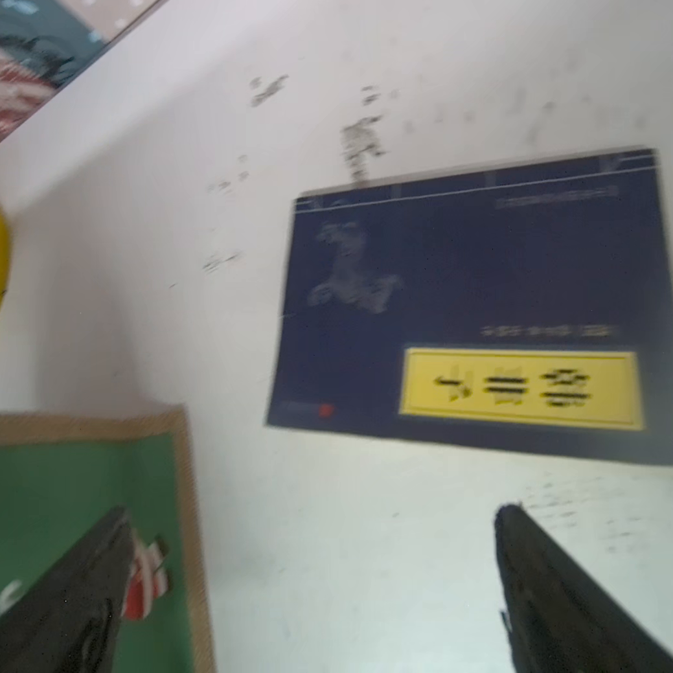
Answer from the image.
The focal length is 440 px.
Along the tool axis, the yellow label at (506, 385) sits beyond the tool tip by 9cm.
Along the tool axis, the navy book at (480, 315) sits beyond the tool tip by 12cm.
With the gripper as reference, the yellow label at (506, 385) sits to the right.
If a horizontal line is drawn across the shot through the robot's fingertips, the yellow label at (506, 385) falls above it.
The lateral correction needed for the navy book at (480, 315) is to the right.
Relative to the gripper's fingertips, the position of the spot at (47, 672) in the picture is lower.
